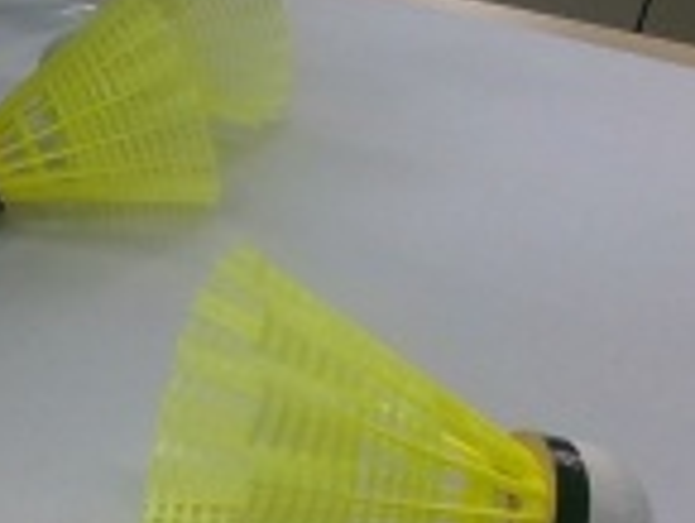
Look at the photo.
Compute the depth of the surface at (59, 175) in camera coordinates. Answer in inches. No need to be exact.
11 inches
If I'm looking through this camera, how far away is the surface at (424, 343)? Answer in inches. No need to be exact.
10 inches
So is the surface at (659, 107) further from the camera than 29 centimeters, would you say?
Yes
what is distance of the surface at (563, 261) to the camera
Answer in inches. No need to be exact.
11 inches
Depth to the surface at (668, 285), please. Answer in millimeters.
282 millimeters
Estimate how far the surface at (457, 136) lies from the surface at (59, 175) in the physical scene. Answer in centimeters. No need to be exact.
14 centimeters
